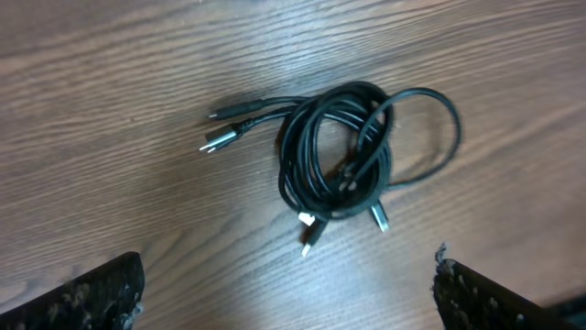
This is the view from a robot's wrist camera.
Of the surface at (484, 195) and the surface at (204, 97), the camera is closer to the surface at (204, 97).
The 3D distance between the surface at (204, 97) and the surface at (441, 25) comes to 19 cm.
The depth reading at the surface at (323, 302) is 28 cm.
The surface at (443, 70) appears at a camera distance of 24 cm.
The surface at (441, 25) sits 23 cm from the camera.
